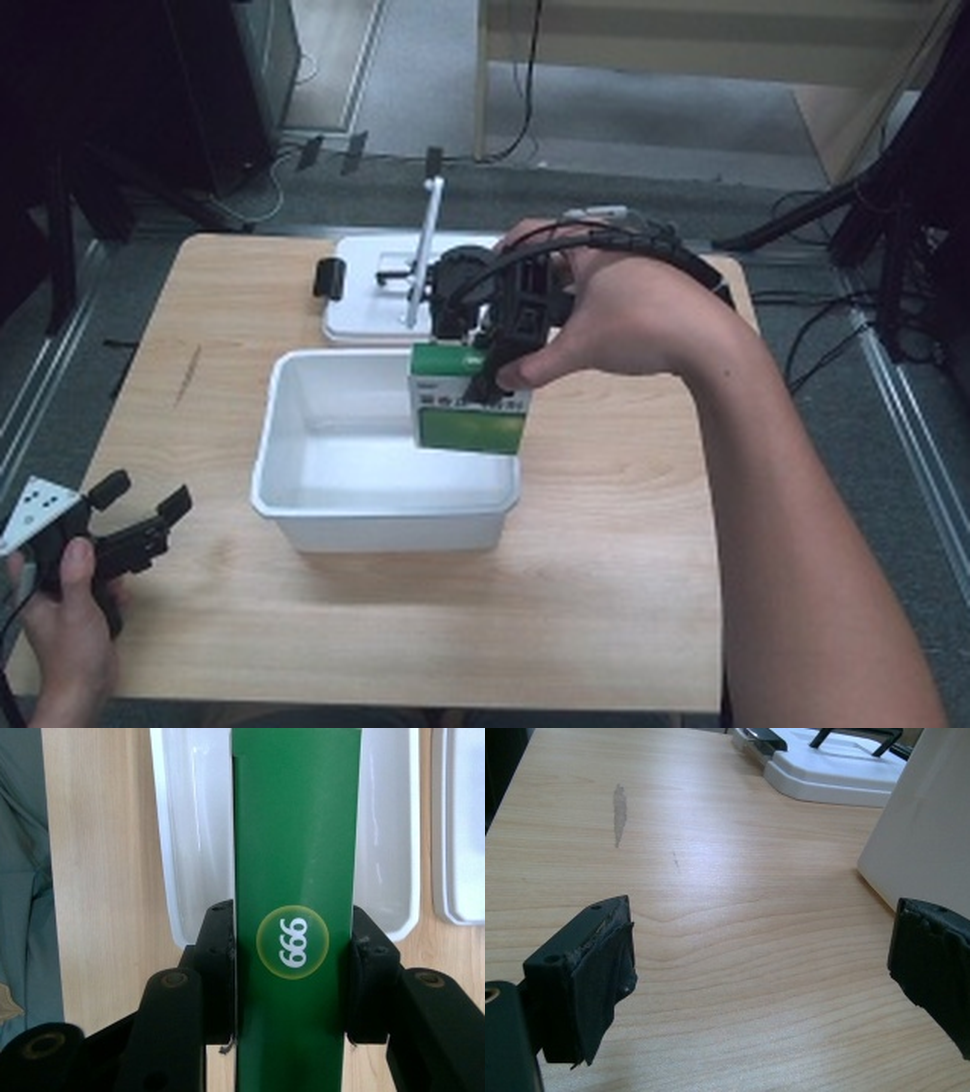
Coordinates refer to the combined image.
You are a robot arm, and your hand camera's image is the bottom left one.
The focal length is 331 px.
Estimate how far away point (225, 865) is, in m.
0.35
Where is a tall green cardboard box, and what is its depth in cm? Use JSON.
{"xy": [296, 880], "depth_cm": 7.6}
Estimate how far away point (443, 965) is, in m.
0.39
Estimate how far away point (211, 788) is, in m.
0.34
